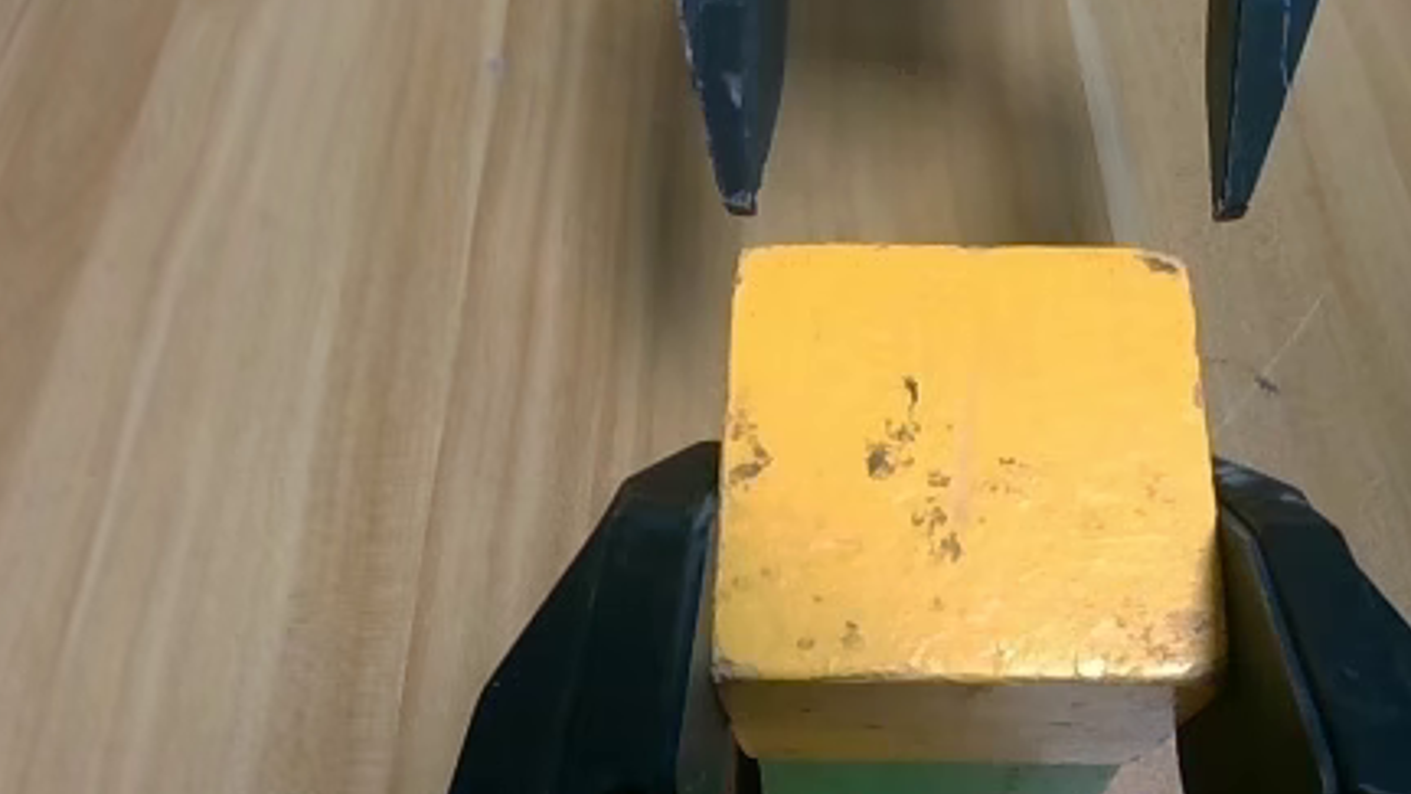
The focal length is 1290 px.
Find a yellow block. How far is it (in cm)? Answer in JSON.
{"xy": [968, 524], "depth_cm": 10.3}
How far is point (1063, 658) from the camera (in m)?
0.099
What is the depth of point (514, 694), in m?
0.085
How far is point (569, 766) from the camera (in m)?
0.079
